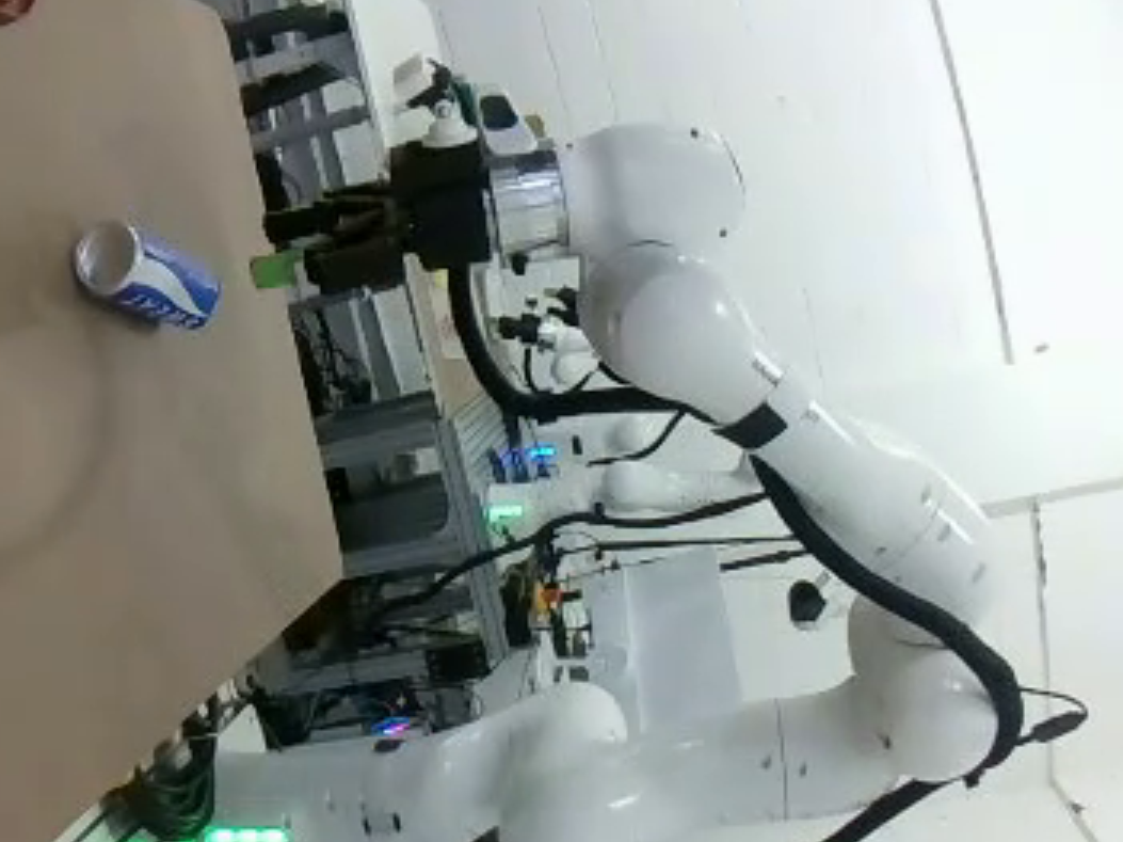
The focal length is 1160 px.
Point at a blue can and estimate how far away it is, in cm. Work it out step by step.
Pixel: (148, 276)
Opposite edges: (127, 314), (163, 242)
Size in pixels = √((163 − 127)² + (314 − 242)²) = 80 px
Actual size ≈ 5.6 cm
Distance = focal length × actual size / size in pixels = 1160 × 5.6 / 80 = 81.2 cm
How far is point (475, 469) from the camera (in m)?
2.632
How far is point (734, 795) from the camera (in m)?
0.920
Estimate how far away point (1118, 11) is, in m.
3.552
